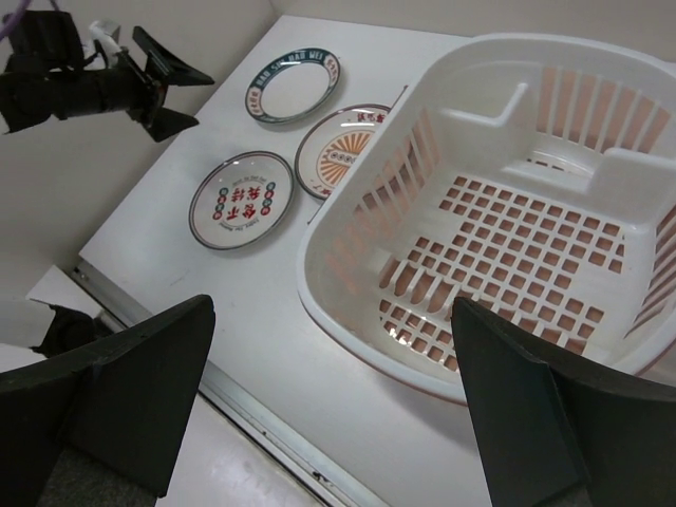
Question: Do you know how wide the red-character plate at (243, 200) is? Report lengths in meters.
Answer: It measures about 0.197 m.

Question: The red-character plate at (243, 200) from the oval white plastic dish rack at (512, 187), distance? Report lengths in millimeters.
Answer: It's about 431 mm.

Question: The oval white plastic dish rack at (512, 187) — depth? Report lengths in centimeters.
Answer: The depth is 55.3 cm.

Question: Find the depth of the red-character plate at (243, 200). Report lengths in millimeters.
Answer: I'd say 713 mm.

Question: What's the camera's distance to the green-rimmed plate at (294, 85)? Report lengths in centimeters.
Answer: 81.9 cm.

